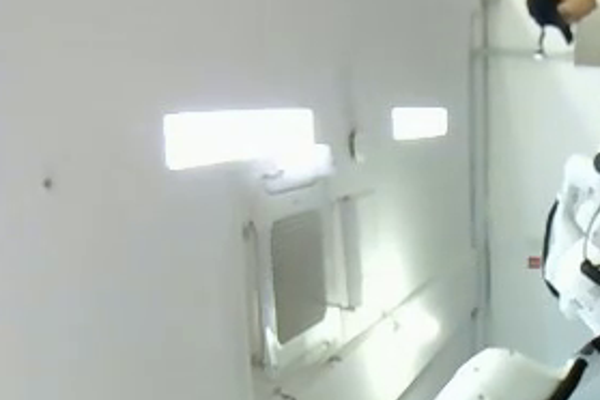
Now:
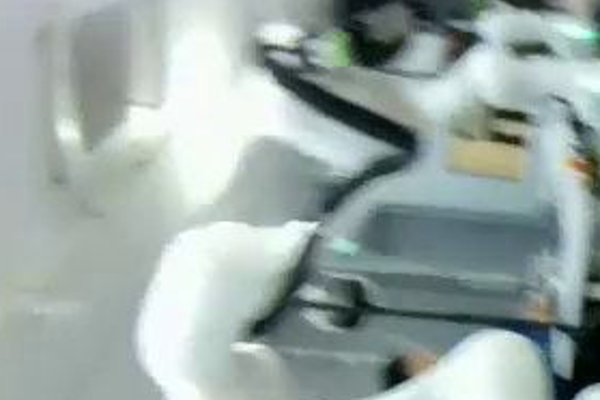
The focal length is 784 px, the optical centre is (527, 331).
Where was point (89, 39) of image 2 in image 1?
[285, 238]
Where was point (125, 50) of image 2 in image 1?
[318, 252]
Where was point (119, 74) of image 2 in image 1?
[313, 274]
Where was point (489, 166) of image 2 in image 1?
out of view
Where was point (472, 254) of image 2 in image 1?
out of view
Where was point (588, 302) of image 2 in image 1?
out of view
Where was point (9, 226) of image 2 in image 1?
[212, 399]
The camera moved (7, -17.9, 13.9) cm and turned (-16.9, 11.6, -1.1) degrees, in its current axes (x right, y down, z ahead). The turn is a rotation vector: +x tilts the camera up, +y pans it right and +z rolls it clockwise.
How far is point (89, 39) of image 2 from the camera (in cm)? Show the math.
Same point in image 1: (285, 238)
Lens distortion: too large to triangulate
Depth ~ 250.0 cm
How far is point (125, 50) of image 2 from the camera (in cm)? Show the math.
Same point in image 1: (318, 252)
Lens distortion: too large to triangulate
Depth ~ 279.5 cm
